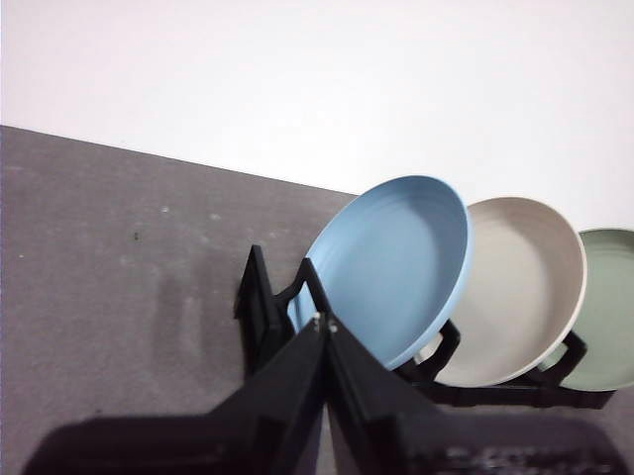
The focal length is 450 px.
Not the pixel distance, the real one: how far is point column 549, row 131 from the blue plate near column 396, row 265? 0.673 meters
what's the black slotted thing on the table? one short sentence It's a rack that holds plates upright.
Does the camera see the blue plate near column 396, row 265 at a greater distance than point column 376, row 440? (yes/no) yes
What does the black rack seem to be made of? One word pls Plastic
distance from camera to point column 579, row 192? 1.032 meters
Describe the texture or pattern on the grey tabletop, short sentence The grey surface has a mottled, speckled look.
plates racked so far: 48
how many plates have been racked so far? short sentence 48 plates have been racked so far.
